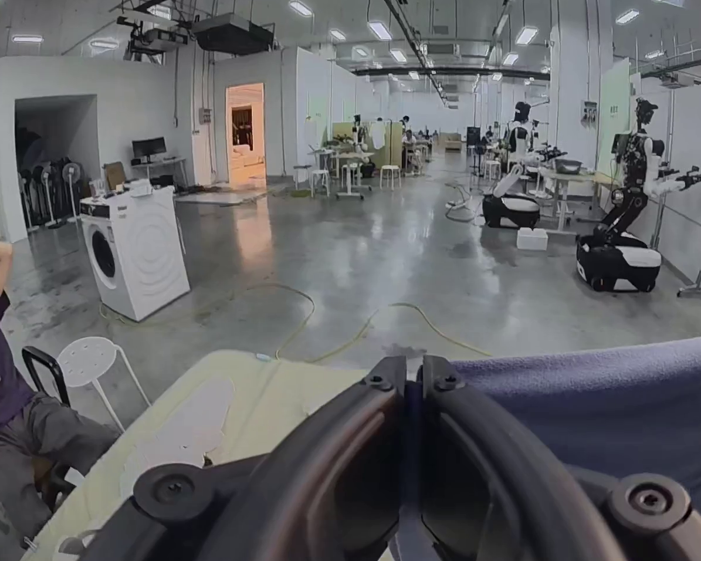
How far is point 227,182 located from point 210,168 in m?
0.496

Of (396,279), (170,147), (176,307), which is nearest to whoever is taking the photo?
(176,307)

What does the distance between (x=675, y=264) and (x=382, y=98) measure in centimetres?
607.8

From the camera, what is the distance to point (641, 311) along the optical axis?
5.682ft

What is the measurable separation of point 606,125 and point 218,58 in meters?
7.650

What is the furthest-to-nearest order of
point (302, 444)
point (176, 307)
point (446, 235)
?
point (446, 235) → point (176, 307) → point (302, 444)

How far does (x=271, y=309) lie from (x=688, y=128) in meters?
3.787

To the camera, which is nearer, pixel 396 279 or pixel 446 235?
pixel 396 279

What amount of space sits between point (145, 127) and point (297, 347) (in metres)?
6.331

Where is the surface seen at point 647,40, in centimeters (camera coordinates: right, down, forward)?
(588.6, -472.7, 350.7)

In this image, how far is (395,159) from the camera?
6329 mm

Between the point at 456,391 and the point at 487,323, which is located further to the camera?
the point at 487,323

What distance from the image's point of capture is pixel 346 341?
1.936m

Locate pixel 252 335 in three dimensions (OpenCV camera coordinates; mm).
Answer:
(-609, 351, 2023)

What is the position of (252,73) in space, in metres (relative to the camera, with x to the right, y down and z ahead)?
(-2.275, -4.199, 5.950)

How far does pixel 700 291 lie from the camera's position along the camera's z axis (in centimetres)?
165.5

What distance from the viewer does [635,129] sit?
5.435 ft

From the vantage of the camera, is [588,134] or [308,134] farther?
[308,134]

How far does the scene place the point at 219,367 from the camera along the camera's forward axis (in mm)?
1034

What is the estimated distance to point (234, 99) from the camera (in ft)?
20.599

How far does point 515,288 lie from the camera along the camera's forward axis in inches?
91.55

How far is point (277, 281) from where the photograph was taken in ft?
8.921

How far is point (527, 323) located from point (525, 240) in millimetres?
1420
